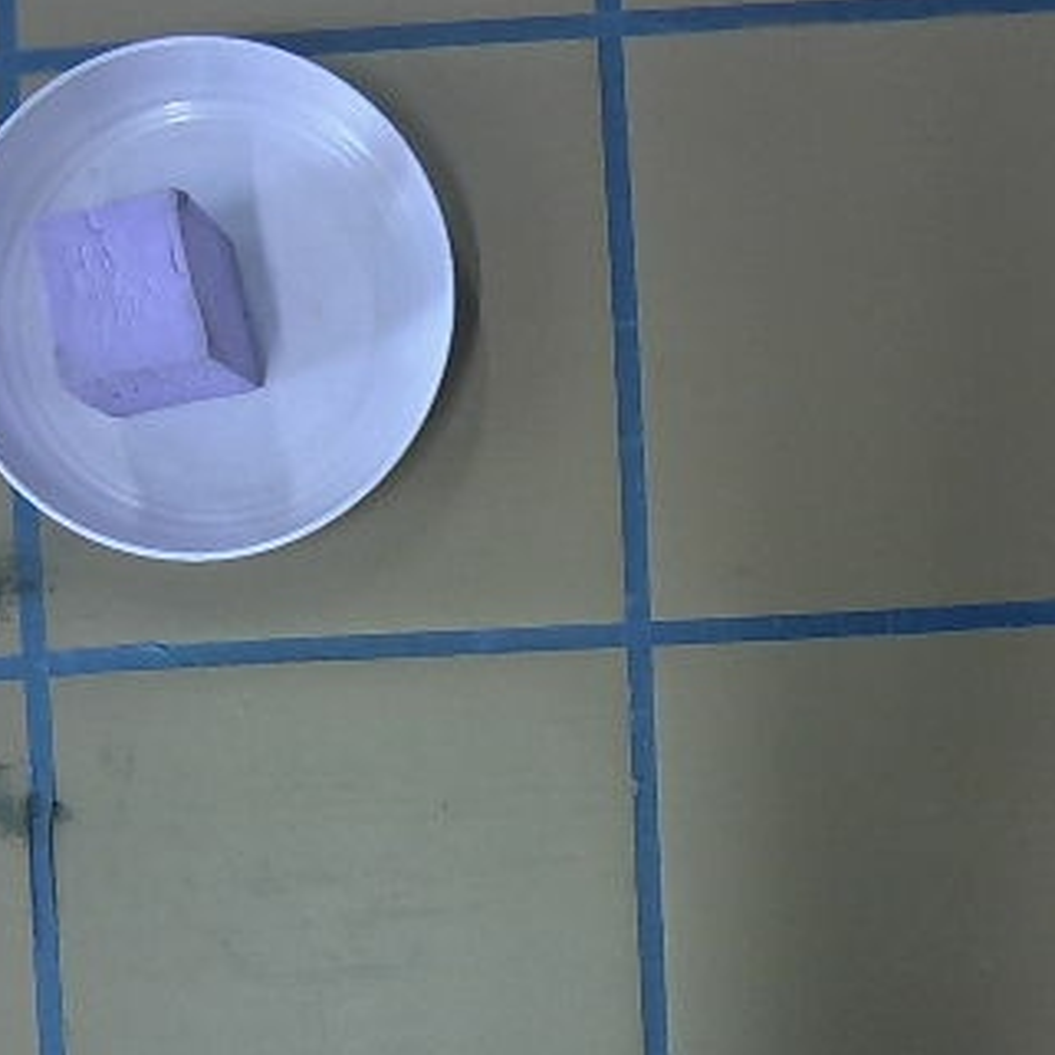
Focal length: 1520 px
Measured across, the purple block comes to 7.4 cm.
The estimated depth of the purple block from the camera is 53.9 cm.
